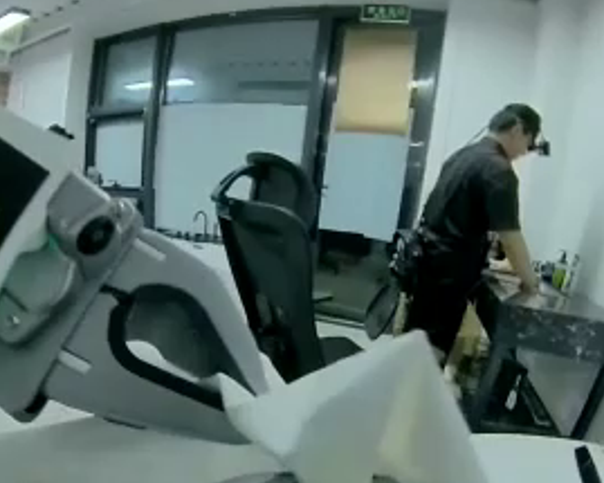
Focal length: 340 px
From this vantage point, how far off is point (495, 281)? A rough figure will do. Answer in a sentence.
Answer:
It's 1.3 m away.
delta depth point (360, 297) vs point (602, 248)? A rough figure will do. Tell me briefly.
Answer:
By about 1.8 m.
For this image, determine the depth of point (564, 475). A rough figure will do. Tell me briefly.
Answer:
0.6 m or so.
Check which of point (239, 443) and point (407, 113) is farther from the camera. Tell me briefly.
Answer:
Point (407, 113), I'd say.
